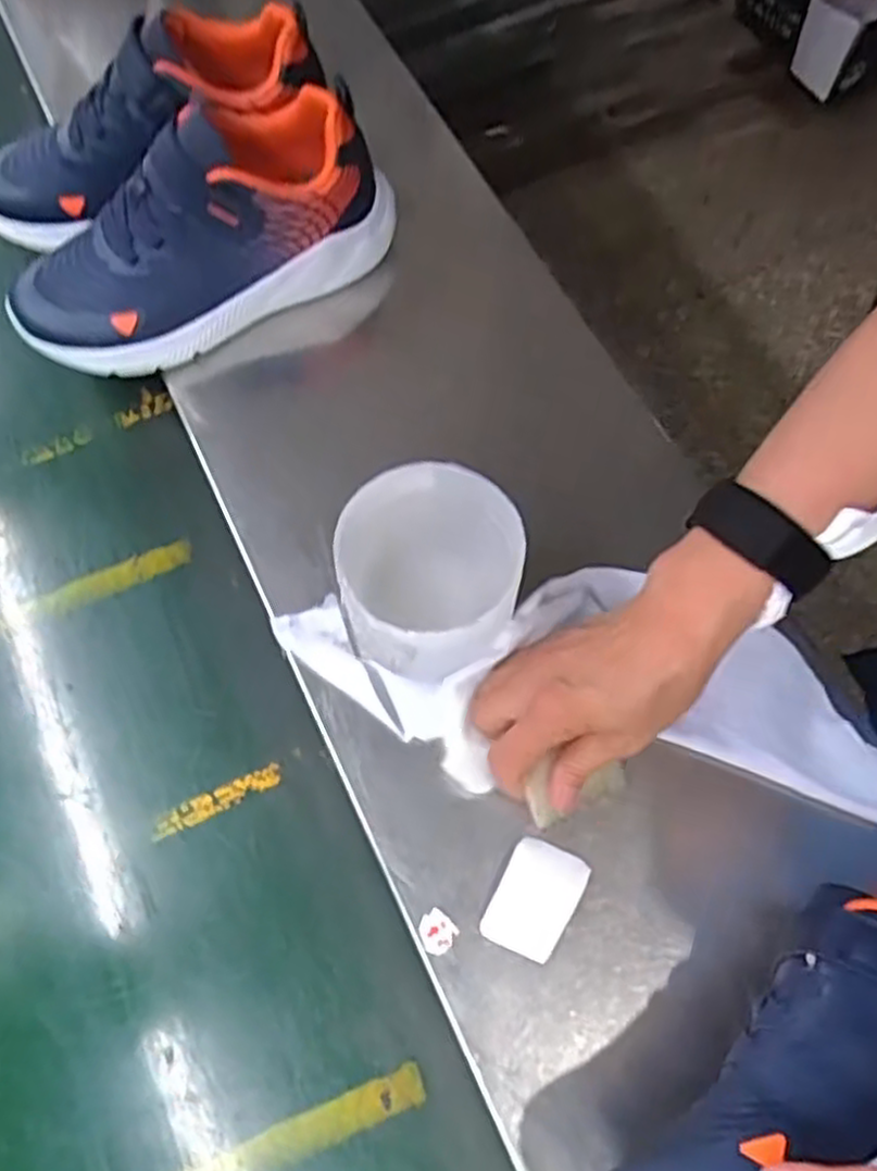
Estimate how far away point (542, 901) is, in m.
0.414
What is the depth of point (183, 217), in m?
0.472
